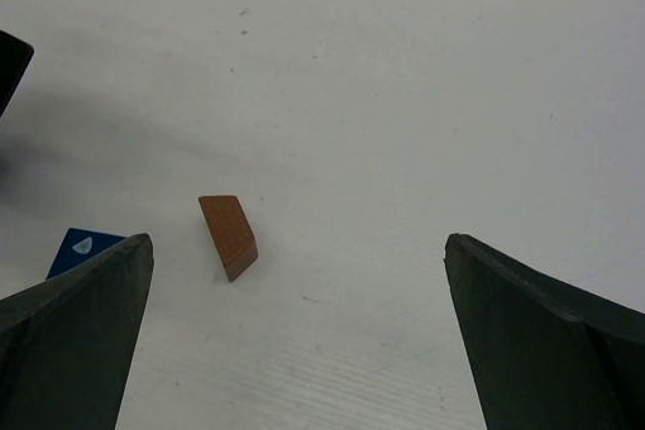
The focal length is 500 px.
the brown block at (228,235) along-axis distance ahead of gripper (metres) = 0.084
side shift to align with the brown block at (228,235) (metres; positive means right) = -0.047
